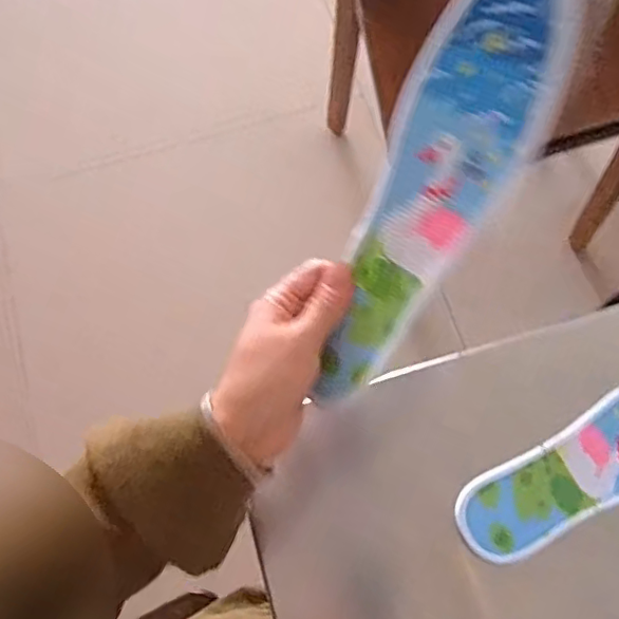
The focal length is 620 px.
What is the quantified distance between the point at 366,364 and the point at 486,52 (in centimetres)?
16.4

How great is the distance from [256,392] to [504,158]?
16.6cm

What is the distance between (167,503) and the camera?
0.319 meters

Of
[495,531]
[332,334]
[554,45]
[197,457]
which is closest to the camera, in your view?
[554,45]

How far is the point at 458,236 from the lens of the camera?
0.313 m

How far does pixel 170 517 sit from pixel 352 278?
0.527ft

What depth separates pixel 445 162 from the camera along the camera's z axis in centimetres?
32.0

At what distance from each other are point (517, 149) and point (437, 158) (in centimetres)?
4.2

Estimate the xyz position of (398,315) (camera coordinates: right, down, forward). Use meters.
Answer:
(0.048, 0.003, 0.329)

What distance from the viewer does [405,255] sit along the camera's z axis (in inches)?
12.99

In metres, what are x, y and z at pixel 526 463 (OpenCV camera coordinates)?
(0.157, 0.111, 0.434)

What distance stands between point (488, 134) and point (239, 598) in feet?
1.410

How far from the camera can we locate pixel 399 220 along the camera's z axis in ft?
1.093

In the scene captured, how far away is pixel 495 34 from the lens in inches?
11.82

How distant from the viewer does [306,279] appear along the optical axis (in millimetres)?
358

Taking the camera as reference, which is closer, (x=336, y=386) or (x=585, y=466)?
(x=336, y=386)

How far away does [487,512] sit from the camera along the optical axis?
0.423m

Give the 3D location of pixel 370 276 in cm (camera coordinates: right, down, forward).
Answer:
(3.3, -1.8, 34.0)

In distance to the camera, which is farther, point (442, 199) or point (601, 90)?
point (601, 90)

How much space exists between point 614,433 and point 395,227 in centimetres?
24.6

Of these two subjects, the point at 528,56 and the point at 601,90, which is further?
the point at 601,90

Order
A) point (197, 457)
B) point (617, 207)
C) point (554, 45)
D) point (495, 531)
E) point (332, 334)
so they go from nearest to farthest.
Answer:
1. point (554, 45)
2. point (197, 457)
3. point (332, 334)
4. point (495, 531)
5. point (617, 207)

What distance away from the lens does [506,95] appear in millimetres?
298
